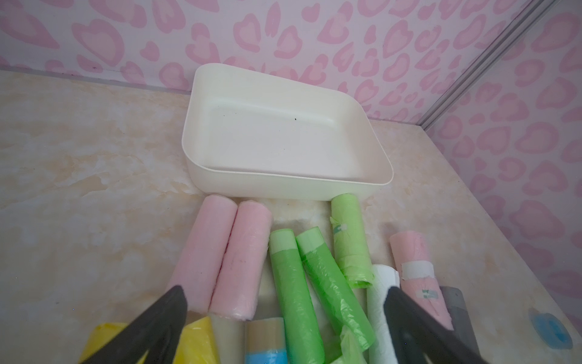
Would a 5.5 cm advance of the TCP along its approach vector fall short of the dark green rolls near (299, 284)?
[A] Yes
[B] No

[A]

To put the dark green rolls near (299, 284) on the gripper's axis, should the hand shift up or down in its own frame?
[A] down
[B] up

[A]

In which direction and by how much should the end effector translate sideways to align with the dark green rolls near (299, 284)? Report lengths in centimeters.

Right 1.8 cm

